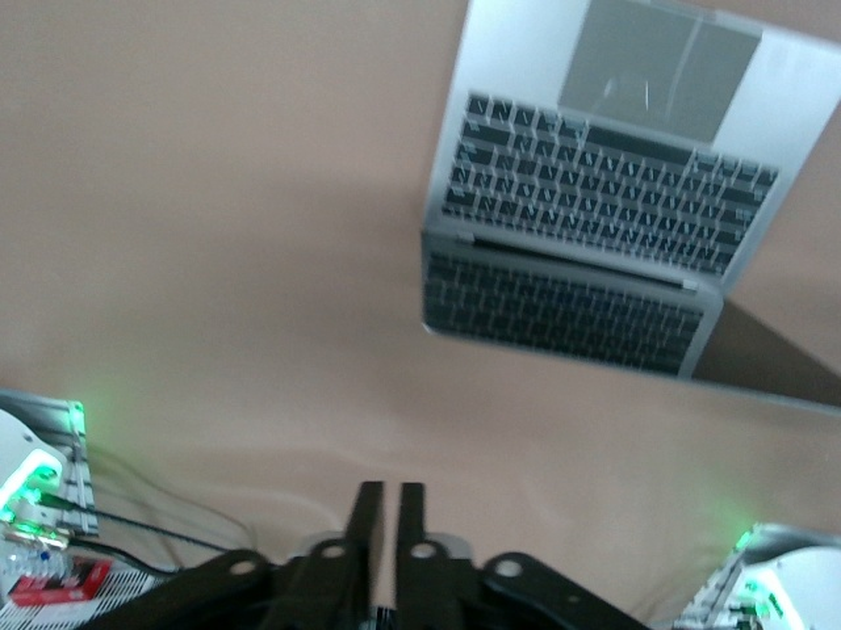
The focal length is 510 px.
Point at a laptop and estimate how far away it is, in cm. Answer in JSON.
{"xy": [626, 137], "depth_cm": 41.2}
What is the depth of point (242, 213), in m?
0.45
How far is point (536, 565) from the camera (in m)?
0.11
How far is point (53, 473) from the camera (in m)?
0.58
